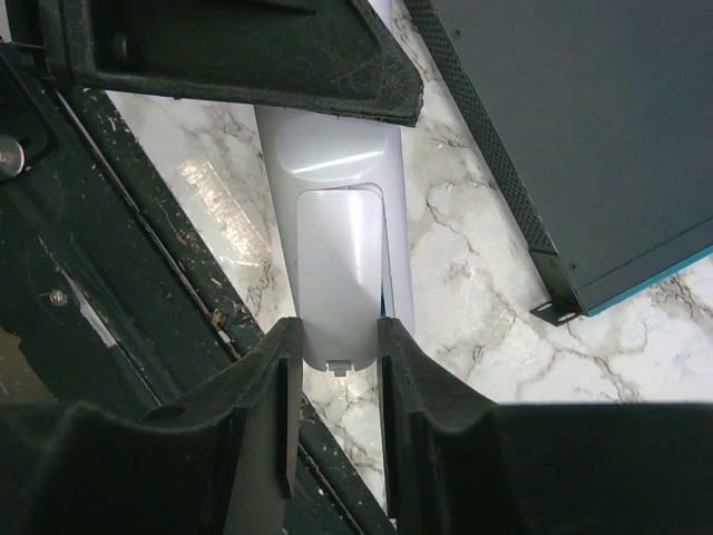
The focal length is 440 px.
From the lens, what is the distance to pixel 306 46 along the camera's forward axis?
10.9 centimetres

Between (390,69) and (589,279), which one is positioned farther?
(589,279)

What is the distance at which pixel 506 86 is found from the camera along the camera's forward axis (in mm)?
255

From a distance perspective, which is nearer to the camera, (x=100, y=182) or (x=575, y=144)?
(x=575, y=144)

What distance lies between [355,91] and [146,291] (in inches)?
10.10

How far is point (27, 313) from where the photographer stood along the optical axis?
0.31 metres

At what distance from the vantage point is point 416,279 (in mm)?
311

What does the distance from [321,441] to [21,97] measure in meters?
0.32

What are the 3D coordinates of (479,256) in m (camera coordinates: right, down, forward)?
(0.085, -0.009, 0.310)

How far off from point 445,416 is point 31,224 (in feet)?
1.12

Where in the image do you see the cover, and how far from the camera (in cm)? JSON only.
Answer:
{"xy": [340, 268], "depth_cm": 14.4}

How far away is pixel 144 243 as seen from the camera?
0.31 meters

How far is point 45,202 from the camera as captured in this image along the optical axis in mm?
302

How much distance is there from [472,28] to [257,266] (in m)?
0.20

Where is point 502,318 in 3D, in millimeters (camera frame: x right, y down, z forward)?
(103, 35, 315)

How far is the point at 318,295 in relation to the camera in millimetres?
146

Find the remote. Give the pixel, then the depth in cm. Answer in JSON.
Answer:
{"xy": [334, 167], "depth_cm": 13.6}

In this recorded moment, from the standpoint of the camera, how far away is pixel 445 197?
0.30 meters

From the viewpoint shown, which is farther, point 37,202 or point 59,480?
point 37,202
